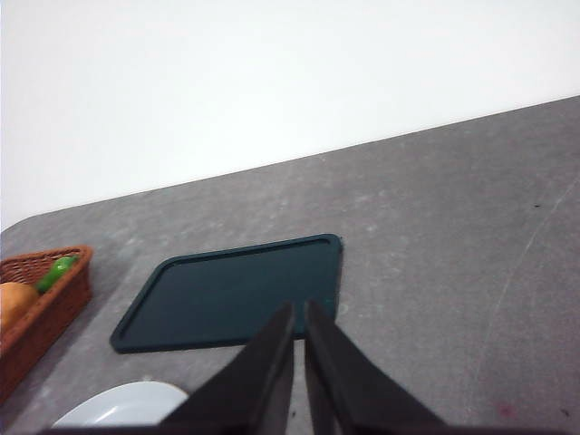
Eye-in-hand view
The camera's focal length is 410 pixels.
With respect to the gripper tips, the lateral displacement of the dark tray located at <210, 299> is four inches to the left.
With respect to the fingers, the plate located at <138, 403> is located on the left.
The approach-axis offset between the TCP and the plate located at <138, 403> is seven inches.
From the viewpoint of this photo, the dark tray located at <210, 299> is nineteen inches away.
